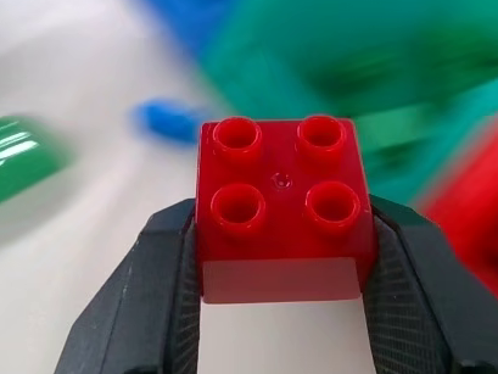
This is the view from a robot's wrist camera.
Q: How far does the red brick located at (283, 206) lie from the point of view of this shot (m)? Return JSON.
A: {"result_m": 0.086}
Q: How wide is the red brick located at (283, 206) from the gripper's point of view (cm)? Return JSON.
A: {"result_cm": 3.1}
